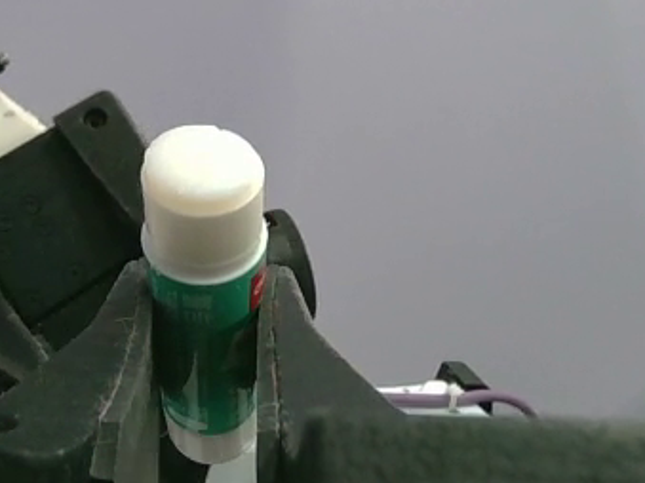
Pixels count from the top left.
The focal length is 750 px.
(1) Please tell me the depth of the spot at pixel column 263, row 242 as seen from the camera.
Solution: About 11.8 centimetres
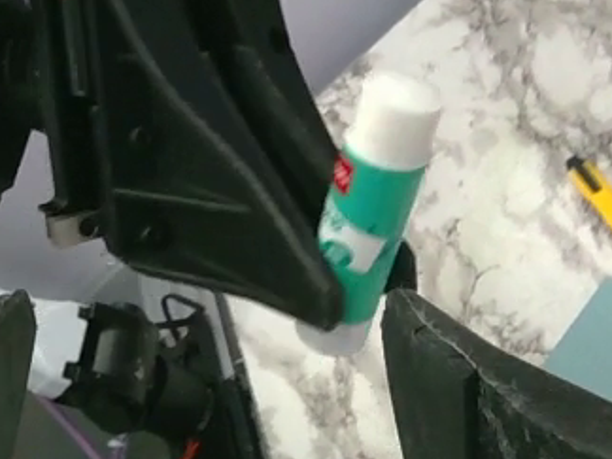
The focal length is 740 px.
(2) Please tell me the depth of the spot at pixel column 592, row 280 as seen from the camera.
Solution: About 47.9 centimetres
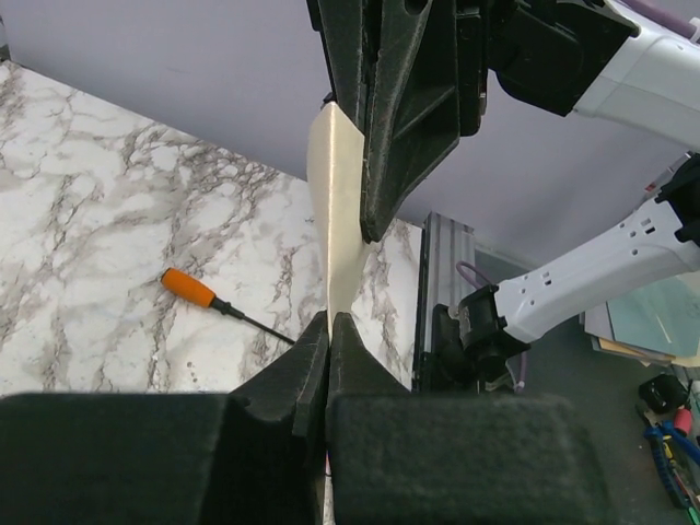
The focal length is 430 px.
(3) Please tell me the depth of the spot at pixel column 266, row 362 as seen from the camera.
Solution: About 51.6 centimetres
